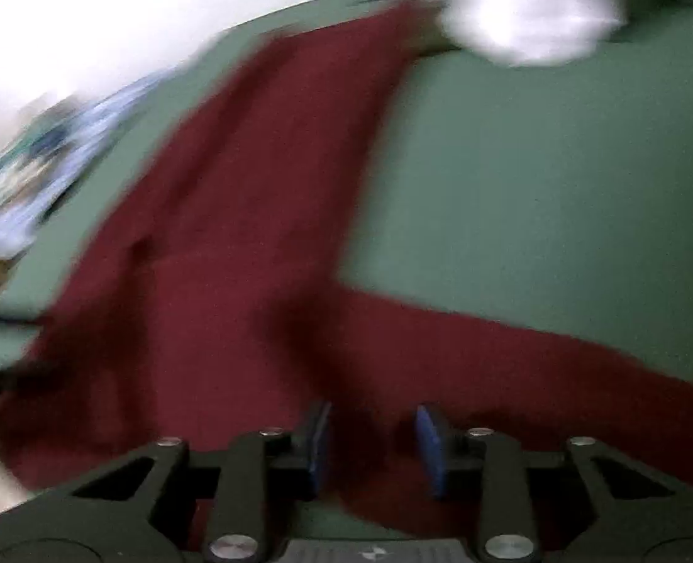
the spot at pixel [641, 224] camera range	8.0 inches.
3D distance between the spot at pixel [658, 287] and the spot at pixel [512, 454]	5.8 inches.
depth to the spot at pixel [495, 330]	7.8 inches.
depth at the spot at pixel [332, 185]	11.5 inches.
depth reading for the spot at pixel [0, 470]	10.3 inches.
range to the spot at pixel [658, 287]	7.0 inches.
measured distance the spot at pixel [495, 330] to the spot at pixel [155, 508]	6.5 inches.
